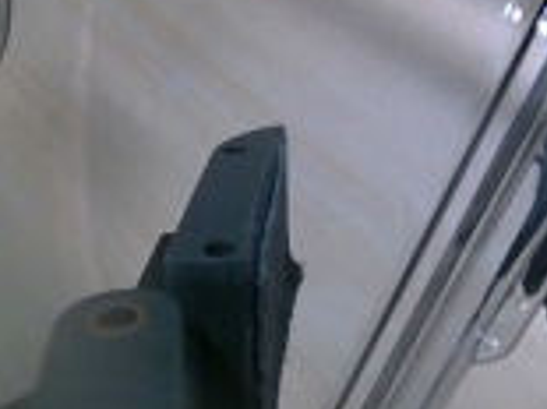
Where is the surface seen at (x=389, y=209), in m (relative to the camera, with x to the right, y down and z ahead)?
(0.027, 0.001, 0.174)

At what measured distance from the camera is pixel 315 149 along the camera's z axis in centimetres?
18.9

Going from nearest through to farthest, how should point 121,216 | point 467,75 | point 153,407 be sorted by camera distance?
point 153,407
point 467,75
point 121,216

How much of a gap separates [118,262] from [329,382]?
0.228ft

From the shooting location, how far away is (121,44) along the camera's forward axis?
0.236 meters

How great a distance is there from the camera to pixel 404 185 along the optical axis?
175 mm

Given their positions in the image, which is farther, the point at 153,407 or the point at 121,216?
the point at 121,216

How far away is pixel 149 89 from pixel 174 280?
15.6 centimetres

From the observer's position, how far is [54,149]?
0.769 ft

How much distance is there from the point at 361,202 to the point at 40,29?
0.138 m

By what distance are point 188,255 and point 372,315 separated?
10.0cm

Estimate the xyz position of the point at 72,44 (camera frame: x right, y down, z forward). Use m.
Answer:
(-0.063, -0.051, 0.247)

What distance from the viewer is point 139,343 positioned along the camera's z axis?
0.069 m

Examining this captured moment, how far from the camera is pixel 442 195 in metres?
0.169

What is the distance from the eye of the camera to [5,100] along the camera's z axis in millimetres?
254

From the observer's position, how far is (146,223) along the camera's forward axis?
0.682 ft

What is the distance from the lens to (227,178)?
0.299 feet

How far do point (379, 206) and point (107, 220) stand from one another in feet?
0.260

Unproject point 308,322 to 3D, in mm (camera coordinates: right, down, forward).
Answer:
(8, 26, 176)

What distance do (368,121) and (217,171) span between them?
97 millimetres

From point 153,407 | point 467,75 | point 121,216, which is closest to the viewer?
point 153,407

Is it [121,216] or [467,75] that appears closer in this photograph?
[467,75]
